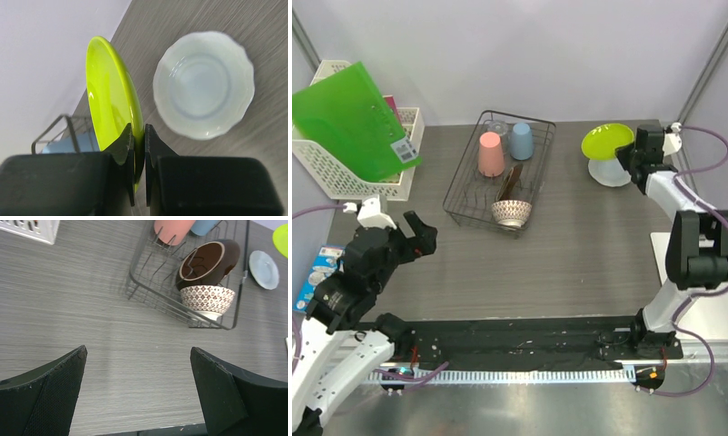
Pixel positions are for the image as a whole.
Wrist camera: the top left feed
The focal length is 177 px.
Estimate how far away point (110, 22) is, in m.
0.372
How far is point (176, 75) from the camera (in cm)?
27.6
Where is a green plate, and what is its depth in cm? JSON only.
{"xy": [110, 103], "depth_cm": 19.9}
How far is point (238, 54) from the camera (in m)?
0.209
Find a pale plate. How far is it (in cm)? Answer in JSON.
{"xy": [204, 90], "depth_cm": 24.9}
